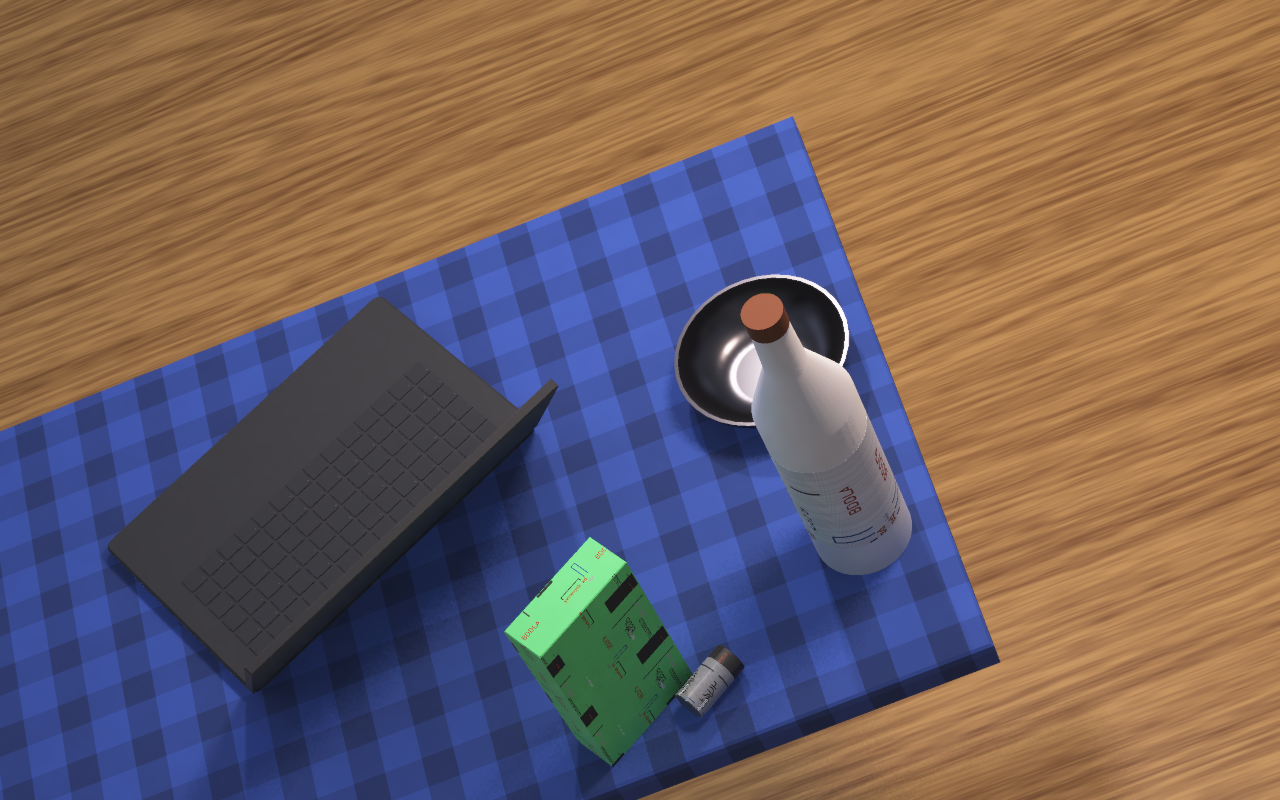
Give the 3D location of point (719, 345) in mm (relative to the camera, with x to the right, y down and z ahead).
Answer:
(63, -43, 2472)

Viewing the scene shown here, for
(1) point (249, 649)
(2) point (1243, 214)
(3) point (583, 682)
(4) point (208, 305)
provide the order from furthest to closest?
(4) point (208, 305)
(2) point (1243, 214)
(1) point (249, 649)
(3) point (583, 682)

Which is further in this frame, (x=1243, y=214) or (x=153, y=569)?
(x=1243, y=214)

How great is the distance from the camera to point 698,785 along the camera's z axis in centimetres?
307.8

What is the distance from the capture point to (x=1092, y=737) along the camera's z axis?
298.2cm

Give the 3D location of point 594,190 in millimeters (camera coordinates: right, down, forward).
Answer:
(-52, -239, 3531)

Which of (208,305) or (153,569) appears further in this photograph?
(208,305)

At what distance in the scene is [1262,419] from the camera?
3.12 m

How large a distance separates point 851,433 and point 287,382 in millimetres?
586

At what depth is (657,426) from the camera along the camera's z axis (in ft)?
8.07

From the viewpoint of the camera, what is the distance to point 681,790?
3.08 meters

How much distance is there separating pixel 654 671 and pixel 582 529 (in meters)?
0.18

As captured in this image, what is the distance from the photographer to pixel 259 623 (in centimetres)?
245.3

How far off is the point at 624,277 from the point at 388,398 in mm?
217

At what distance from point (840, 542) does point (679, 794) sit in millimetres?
844

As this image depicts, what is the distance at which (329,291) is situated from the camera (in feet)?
11.70

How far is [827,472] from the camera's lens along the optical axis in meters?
2.21
